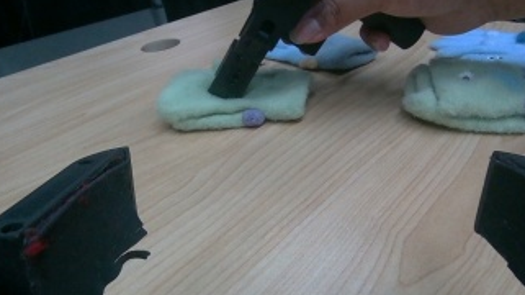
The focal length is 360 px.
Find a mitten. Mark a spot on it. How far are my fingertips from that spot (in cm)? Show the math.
Where the fingertips would meet: pixel (303, 174), depth ≈ 11.4 cm
Mitten: pixel (233, 100), depth ≈ 25.9 cm
Forward = object depth - fingertip depth = 25.9 - 11.4 = 14.5 cm
Right of the fingertips ≈ -3.9 cm
Down from the fingertips ≈ -4.4 cm
Total distance = √(forward² + right² + down²) = √(14.5² + (-3.9)² + (-4.4)²) = 15.6 cm
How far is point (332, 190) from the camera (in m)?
0.195
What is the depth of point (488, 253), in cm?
15.2
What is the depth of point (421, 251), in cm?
15.6
